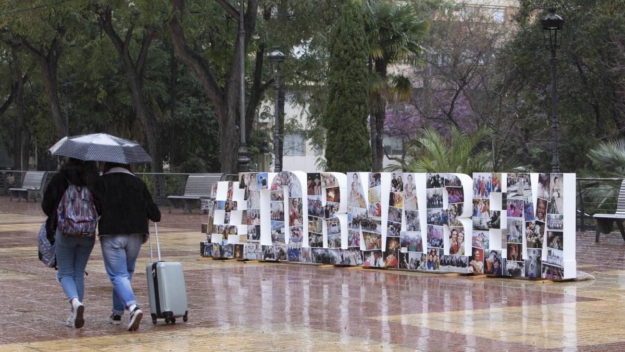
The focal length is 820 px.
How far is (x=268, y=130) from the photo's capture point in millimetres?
47219

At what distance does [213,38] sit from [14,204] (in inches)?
410

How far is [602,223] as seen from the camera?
16141 millimetres

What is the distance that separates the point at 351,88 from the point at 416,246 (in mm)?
15696

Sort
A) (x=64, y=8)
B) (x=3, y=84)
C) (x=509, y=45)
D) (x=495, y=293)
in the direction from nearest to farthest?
(x=495, y=293), (x=64, y=8), (x=509, y=45), (x=3, y=84)

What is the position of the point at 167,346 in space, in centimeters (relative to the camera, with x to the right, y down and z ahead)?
(-118, 138, 662)

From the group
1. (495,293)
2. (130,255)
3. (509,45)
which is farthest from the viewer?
(509,45)

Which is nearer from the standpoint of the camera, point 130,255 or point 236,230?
point 130,255

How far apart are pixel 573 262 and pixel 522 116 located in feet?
79.8

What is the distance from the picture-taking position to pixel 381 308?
339 inches

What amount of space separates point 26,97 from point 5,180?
25.8 ft

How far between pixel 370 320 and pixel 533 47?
24.2m

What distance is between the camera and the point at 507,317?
8031mm

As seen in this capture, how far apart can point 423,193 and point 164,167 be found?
37.0 m

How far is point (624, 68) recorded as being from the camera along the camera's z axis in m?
26.1

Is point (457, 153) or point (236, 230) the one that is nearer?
point (236, 230)

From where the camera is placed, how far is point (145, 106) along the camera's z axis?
2977 centimetres

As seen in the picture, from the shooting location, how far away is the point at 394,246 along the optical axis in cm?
1214

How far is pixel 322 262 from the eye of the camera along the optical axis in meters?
12.8

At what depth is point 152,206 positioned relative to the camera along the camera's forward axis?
7.71m

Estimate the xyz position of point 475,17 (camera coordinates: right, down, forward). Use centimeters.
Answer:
(821, -793, 4100)

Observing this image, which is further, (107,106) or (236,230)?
(107,106)

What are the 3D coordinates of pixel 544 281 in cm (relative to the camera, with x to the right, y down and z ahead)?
(308, 140, 1084)
